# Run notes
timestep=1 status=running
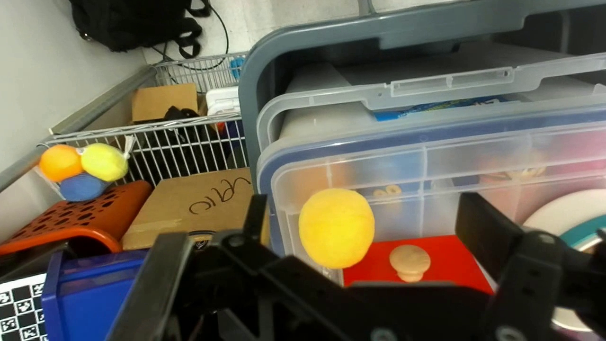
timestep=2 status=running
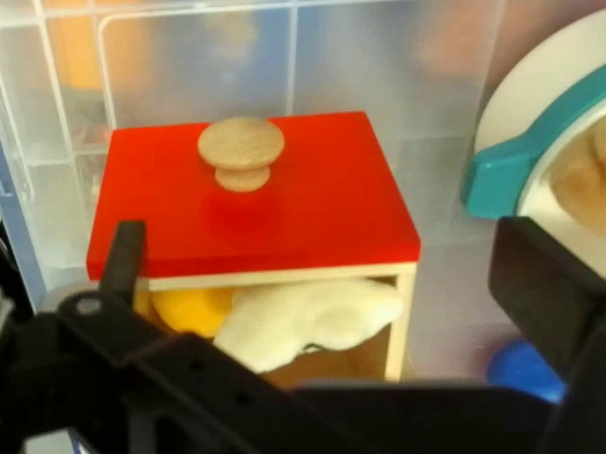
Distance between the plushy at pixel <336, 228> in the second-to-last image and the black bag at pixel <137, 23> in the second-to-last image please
The distance is about 969 millimeters.

